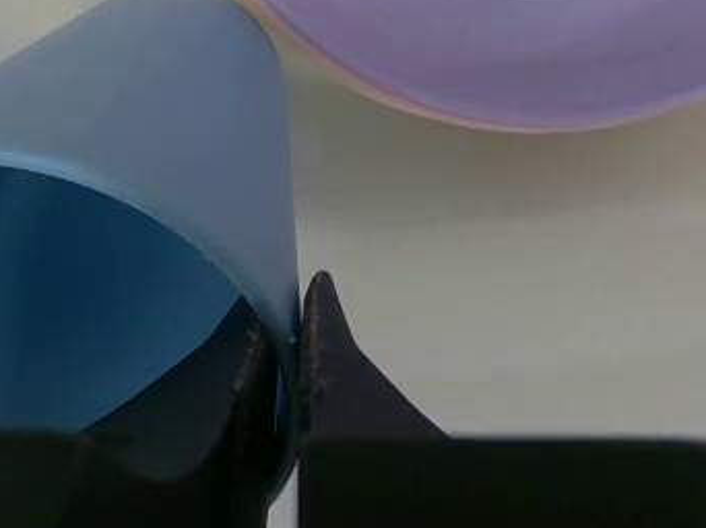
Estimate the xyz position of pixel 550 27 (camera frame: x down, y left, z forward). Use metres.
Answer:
(-0.066, -0.055, 0.224)

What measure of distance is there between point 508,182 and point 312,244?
68 mm

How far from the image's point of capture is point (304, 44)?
21.4 cm

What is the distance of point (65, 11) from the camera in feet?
0.819

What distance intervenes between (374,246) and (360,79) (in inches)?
2.90

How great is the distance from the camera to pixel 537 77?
22.2cm

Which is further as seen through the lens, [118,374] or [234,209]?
[118,374]

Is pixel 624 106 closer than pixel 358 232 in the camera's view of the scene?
Yes

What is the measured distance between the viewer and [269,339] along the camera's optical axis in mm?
112

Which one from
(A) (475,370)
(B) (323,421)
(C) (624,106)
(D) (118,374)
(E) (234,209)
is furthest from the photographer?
(A) (475,370)

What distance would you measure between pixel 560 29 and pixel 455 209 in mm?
71

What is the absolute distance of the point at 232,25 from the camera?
0.694 ft

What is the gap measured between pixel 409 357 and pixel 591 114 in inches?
4.48

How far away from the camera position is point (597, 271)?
280 millimetres

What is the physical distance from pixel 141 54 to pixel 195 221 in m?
0.062

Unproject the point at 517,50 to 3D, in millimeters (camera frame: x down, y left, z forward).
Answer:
(-60, -46, 224)

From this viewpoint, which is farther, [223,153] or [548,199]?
[548,199]

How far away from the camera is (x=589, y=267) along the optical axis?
0.279 m

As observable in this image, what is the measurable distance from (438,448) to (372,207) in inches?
9.34

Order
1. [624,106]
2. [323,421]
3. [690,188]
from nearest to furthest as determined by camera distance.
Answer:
1. [323,421]
2. [624,106]
3. [690,188]

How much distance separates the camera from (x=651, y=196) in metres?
0.270

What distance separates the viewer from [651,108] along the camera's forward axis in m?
0.211

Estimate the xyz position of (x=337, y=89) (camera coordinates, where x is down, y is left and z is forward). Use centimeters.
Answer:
(-5.6, 0.5, 25.6)
